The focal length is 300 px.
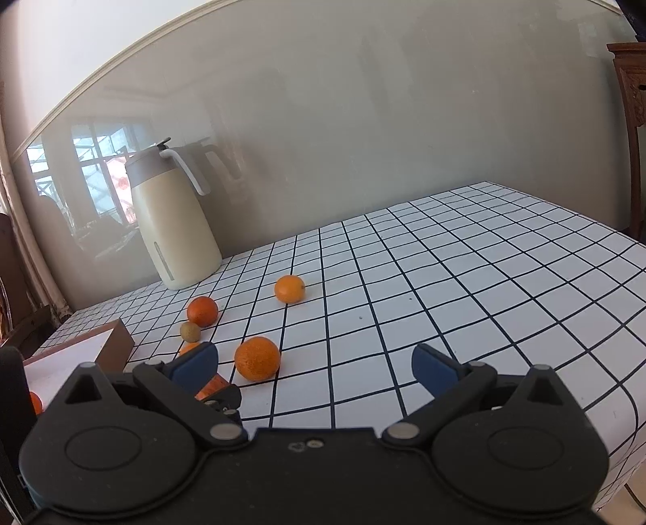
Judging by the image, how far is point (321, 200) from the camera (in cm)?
60.2

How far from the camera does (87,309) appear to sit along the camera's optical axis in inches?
26.07

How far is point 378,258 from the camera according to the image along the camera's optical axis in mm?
391

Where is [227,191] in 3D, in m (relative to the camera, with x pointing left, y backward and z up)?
(0.186, -0.594, 0.175)

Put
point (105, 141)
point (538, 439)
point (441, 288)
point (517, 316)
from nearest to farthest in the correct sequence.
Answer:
1. point (538, 439)
2. point (517, 316)
3. point (441, 288)
4. point (105, 141)

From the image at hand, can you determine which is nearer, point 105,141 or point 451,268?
point 451,268

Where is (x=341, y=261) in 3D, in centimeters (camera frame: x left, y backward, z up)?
(-3.5, -42.1, 1.9)

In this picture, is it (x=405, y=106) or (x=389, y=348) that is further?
(x=405, y=106)

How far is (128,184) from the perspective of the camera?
1.917 ft

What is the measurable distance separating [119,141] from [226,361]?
596 millimetres

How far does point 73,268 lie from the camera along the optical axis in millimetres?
669

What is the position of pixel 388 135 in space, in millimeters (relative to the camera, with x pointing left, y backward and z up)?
(-143, -547, 278)

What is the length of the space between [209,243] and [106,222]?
0.339m

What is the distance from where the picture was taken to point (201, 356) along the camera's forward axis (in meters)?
0.114

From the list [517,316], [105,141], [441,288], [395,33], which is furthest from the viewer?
[105,141]

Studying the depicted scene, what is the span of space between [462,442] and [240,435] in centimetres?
4.6

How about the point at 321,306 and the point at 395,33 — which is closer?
the point at 321,306

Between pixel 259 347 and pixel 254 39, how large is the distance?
1.929 feet

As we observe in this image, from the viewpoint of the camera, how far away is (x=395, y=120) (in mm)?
533

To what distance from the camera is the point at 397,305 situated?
0.287 m

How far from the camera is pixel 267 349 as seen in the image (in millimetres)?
241

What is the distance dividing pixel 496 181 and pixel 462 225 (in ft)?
0.956

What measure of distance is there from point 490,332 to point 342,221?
1.473 ft
